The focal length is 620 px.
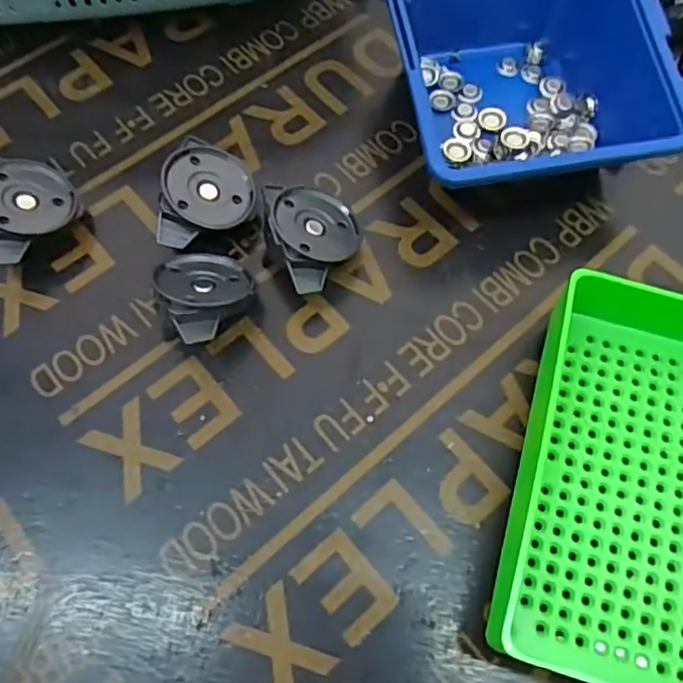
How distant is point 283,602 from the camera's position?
0.233m

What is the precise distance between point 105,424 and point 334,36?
0.251 m

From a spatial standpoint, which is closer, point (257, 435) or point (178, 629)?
point (178, 629)

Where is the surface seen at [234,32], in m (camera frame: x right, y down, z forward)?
(-0.061, -0.177, 0.358)

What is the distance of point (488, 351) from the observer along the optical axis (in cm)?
27.7

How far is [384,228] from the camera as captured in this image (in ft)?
0.992

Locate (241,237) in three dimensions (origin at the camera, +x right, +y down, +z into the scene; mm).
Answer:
(-48, -50, 300)

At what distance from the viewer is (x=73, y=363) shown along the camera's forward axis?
0.272 metres

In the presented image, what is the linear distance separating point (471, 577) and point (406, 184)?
0.615 ft

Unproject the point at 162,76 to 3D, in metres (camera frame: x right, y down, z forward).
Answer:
(-0.099, -0.146, 0.344)

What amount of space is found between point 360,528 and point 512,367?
97 mm

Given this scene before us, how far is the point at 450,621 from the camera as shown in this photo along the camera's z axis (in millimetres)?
230

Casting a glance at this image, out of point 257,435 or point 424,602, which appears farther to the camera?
point 257,435

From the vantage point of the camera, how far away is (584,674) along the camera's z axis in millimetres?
215

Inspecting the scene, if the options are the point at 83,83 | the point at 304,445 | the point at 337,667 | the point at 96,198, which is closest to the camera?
the point at 337,667

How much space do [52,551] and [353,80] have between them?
275 millimetres

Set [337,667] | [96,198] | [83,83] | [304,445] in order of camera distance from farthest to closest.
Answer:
[83,83] > [96,198] > [304,445] > [337,667]

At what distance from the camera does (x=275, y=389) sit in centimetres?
26.8

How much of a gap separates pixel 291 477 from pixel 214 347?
68 mm

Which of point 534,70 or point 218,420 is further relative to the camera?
point 534,70

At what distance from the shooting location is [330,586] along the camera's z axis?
0.236 metres

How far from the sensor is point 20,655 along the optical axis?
22.2cm

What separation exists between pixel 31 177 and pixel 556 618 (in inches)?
11.47
